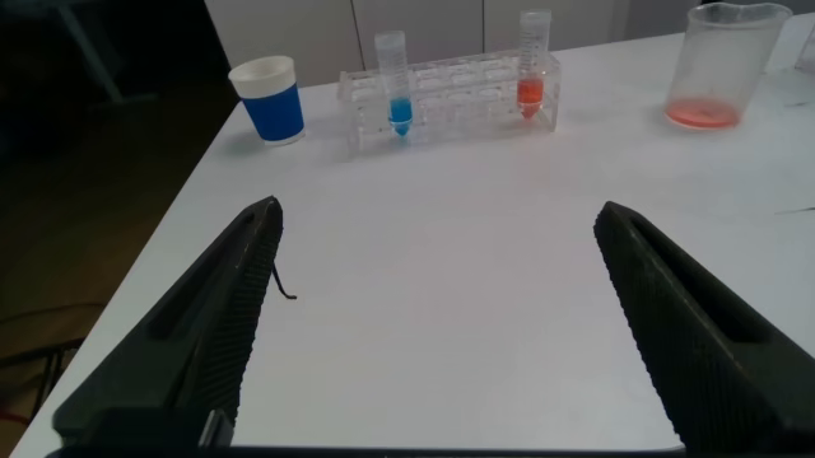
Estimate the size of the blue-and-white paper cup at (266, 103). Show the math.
True size ≈ 10.5 cm
Endpoints: (259, 59), (274, 145)
Apparent size = sqrt((274 - 259)^2 + (145 - 59)^2) = 87 px
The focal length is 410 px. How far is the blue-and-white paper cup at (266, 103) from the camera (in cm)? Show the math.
Depth = focal length * true size / apparent size = 410 * 10.5 / 87 = 49.5 cm
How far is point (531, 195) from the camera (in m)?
0.384
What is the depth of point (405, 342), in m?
0.285
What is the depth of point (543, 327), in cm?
27.9
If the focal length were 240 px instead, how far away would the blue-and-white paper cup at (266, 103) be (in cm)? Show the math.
Depth = focal length * true size / apparent size = 240 * 10.5 / 87 = 29.0 cm
